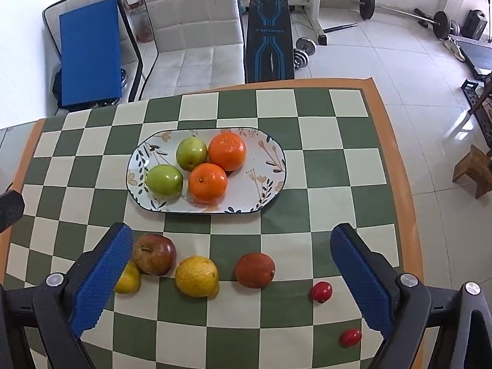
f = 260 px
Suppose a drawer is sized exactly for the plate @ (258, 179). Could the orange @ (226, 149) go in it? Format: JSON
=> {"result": "yes"}
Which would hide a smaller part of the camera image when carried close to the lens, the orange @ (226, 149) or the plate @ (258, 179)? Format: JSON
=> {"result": "the orange"}
